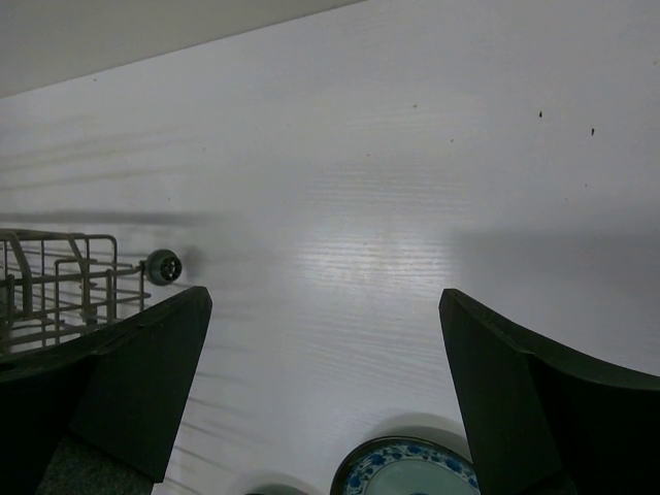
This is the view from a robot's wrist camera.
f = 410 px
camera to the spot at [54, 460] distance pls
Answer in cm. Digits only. 7.0
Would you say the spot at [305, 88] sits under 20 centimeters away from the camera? No
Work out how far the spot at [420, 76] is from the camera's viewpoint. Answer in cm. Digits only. 29.1
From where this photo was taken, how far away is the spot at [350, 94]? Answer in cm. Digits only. 31.9
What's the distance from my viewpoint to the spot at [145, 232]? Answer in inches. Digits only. 17.4
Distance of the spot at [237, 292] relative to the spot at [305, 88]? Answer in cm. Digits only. 19.3
